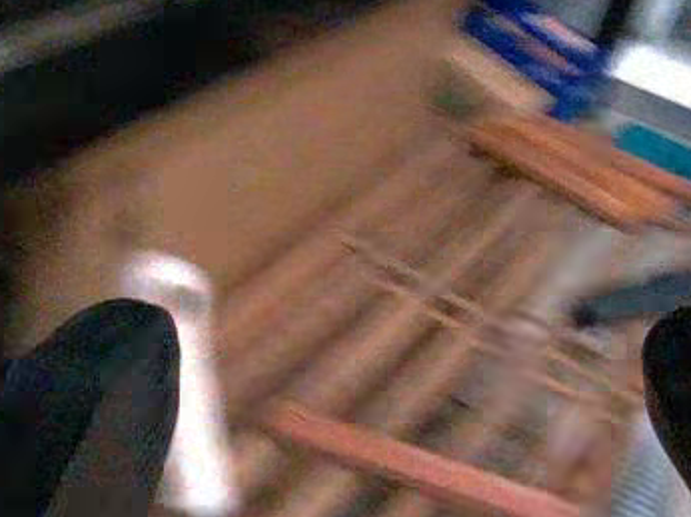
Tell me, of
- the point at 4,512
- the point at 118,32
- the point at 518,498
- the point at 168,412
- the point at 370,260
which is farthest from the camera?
the point at 370,260

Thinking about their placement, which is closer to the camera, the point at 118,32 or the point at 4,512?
the point at 4,512

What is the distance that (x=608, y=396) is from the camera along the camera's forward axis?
522mm

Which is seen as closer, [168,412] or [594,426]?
[168,412]

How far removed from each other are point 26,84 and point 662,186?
578mm

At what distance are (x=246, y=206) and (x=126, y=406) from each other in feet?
1.417

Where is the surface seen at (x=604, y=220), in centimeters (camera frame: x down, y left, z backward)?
(-3.2, -22.0, -67.9)

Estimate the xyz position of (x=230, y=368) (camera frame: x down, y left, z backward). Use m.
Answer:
(0.069, 0.072, -0.507)

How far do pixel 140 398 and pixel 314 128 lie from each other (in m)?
0.470

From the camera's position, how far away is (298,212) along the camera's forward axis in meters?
0.576

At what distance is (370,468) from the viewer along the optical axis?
44.9cm

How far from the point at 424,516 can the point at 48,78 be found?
29.2 cm

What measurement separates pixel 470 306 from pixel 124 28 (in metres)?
0.339

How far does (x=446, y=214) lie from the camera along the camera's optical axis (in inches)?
26.65

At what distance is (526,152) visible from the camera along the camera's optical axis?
731mm

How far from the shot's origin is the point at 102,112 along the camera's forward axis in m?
0.338

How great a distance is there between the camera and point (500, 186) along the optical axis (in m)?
0.720

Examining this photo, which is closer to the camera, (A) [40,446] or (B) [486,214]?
(A) [40,446]

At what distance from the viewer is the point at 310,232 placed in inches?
23.81

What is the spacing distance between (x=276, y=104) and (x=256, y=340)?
15.3 centimetres

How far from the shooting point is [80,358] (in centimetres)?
7.8

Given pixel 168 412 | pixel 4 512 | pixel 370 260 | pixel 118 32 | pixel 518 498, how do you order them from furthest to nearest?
pixel 370 260, pixel 518 498, pixel 118 32, pixel 168 412, pixel 4 512

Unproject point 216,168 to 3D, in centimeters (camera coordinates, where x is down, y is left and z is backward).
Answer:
(-5.1, 7.3, -45.8)
